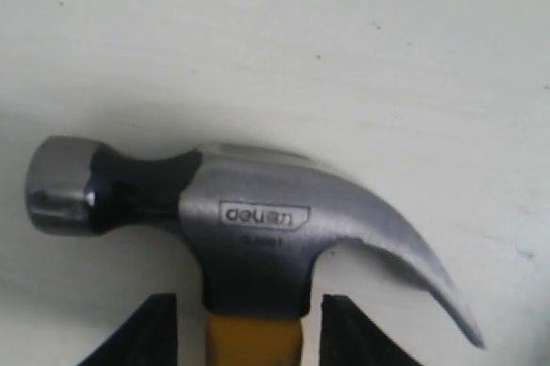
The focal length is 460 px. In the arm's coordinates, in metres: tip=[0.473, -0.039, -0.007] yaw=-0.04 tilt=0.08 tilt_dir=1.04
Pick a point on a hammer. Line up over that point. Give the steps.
Hammer: pixel (255, 212)
Going straight down, the gripper lands at: (253, 328)
Gap right in the picture ≈ 0.000 m
Gap up in the picture ≈ 0.034 m
Picture right, in the arm's axes = (cos(yaw), sin(yaw)) = (cos(-0.04), sin(-0.04)) = (0.999, -0.040)
Picture up, in the arm's axes = (-sin(yaw), cos(yaw)) = (0.040, 0.999)
Move = gap right × picture right + gap up × picture up = 0.000 × (0.999, -0.040) + 0.034 × (0.040, 0.999) = (0.001, 0.034) m
New position = tip + move = (0.473, -0.039) + (0.001, 0.034) = (0.474, -0.005) m
Length of the move = √(0.001² + 0.034²) = 0.034 m
Lined up before moving (within 0.02 m)? 0.034 ≥ 0.02, so no
